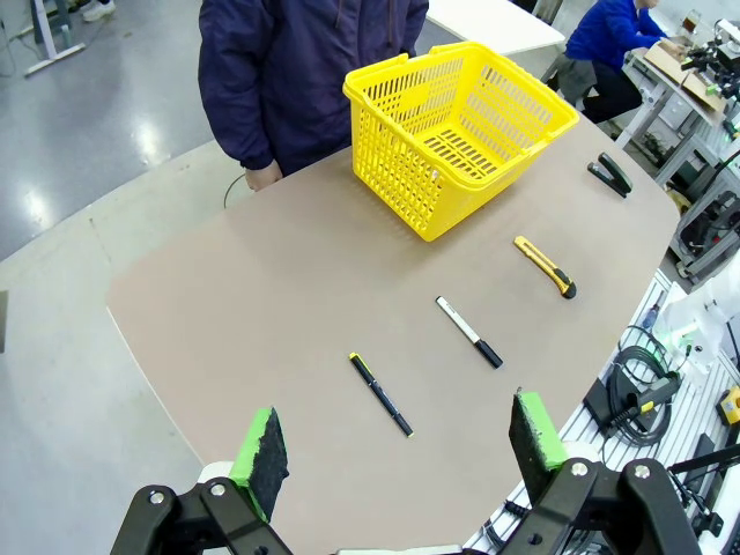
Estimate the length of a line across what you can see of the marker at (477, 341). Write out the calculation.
True size ≈ 13.5 cm
Edge pixels: (437, 299), (500, 365)
Size in the image = √((500 - 437)² + (365 - 299)²) = 91 px
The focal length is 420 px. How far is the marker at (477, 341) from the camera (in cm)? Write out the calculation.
Depth = focal length · true size / size in the image = 420 · 13.5 / 91 = 62.3 cm
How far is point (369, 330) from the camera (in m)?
0.577
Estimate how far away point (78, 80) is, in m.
1.985
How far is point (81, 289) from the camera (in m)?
1.410
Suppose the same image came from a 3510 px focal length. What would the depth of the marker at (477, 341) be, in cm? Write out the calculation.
Depth = focal length · true size / size in the image = 3510 · 13.5 / 91 = 520.7 cm
